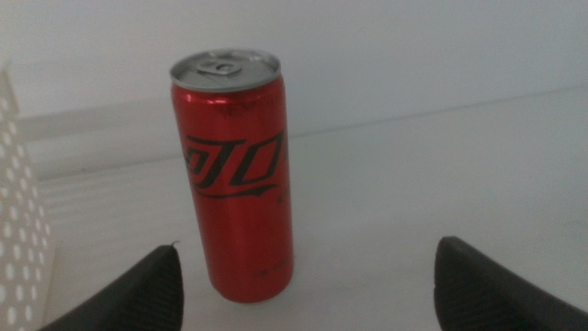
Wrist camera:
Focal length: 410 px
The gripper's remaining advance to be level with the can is 0.085m.
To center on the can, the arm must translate left.
